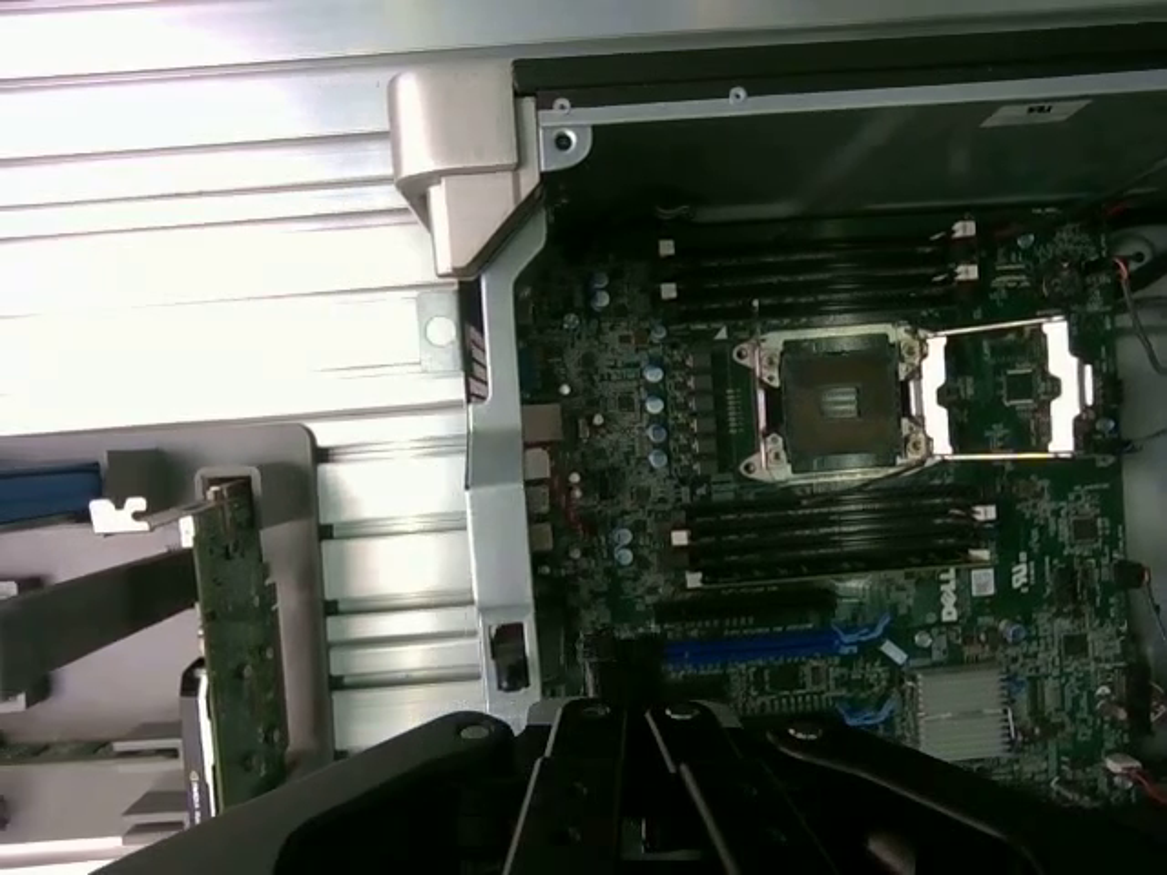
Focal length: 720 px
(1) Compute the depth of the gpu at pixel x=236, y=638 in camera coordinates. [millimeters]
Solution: Its depth is about 305 mm.
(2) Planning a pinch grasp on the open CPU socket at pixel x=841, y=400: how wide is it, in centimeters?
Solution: Maybe 6.9 cm.
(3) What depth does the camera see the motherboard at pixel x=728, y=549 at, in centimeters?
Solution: I'd say 34.8 cm.
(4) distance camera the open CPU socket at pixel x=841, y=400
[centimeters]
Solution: Estimated at 35.0 cm.
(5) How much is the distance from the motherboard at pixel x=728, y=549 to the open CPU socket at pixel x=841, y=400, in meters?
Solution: Approximately 0.092 m.
